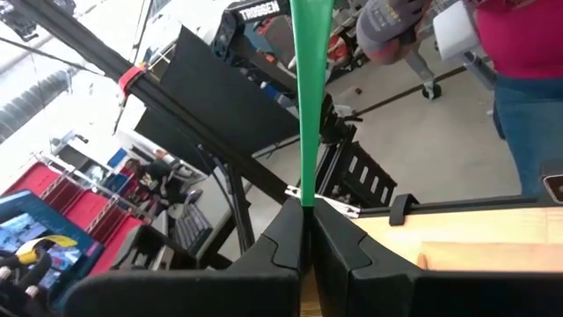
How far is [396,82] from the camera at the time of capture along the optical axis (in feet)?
8.152

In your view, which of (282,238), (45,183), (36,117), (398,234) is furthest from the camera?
(36,117)

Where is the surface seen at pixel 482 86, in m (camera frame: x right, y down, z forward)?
(1.177, -0.443, 1.671)

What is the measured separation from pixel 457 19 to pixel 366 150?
143.6cm

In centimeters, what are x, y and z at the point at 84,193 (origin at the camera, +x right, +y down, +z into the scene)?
(-144.9, 23.1, 205.6)

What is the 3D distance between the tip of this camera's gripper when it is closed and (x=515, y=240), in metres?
0.330

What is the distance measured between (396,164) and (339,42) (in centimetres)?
207.7

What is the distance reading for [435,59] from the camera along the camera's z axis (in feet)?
7.259

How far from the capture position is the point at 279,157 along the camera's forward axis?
3.436m

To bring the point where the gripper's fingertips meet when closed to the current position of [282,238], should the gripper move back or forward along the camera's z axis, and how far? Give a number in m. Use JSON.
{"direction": "back", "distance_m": 0.039}

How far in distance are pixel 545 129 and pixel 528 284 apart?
0.828m

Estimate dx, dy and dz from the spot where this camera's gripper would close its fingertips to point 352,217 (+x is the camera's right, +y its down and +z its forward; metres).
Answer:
(0.121, 0.089, 0.436)

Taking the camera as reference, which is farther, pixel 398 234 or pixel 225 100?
pixel 225 100

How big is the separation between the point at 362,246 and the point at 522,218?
365mm

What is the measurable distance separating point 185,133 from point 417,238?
0.423m

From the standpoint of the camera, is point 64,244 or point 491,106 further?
point 491,106

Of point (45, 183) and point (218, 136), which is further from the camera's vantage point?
point (45, 183)

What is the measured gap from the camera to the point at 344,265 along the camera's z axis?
62mm

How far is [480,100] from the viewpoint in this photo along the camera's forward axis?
161.2 centimetres

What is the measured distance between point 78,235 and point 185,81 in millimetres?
2230

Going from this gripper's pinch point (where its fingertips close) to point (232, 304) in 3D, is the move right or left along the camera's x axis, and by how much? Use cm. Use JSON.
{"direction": "left", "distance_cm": 1.6}

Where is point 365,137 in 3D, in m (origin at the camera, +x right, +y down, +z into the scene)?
(0.662, -0.192, 2.309)

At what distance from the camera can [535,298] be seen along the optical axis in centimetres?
3.5

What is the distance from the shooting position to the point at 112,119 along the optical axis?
13.601 ft

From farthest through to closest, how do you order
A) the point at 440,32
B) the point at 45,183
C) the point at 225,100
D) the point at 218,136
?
the point at 225,100
the point at 45,183
the point at 440,32
the point at 218,136

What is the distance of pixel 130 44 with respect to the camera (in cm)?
380.3

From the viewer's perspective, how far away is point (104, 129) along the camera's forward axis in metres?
4.118
